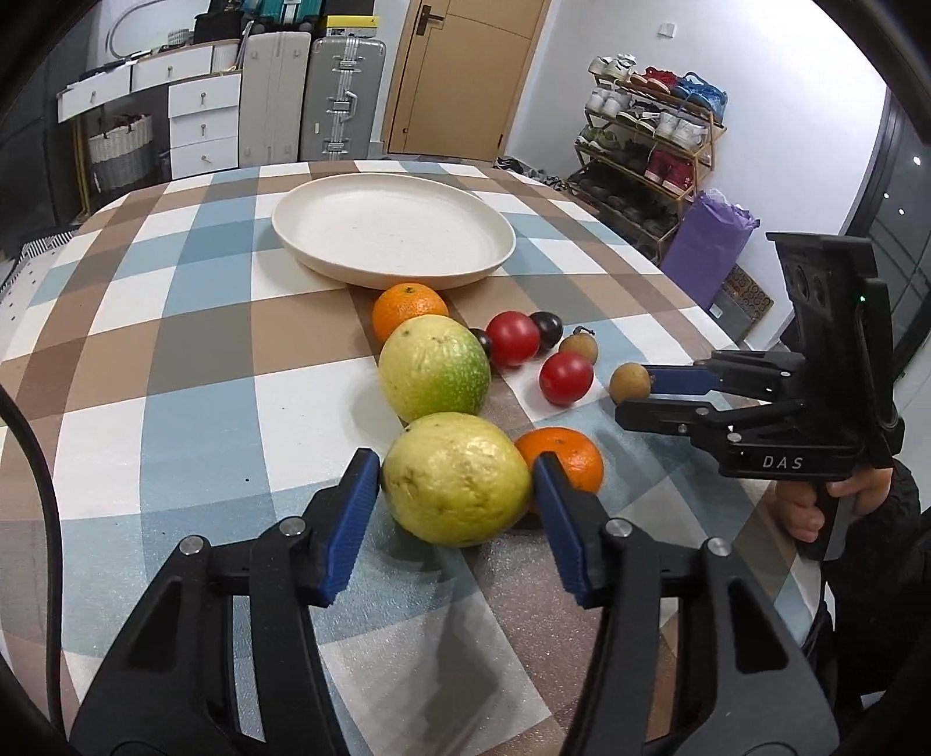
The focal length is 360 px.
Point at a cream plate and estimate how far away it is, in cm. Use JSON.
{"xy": [363, 229], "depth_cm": 28.1}
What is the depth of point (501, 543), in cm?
13.5
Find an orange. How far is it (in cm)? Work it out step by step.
Position in the image: (402, 303)
Opposite edges: (372, 320), (437, 294)
Apparent size = √((437 - 372)² + (320 - 294)²) = 70 px
Real size ≈ 3.6 cm
Depth = focal length · real size / apparent size = 360 · 3.6 / 70 = 18.5 cm
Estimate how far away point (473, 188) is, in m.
0.432
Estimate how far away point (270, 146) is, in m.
1.268
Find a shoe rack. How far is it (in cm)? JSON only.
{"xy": [703, 159], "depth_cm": 109.1}
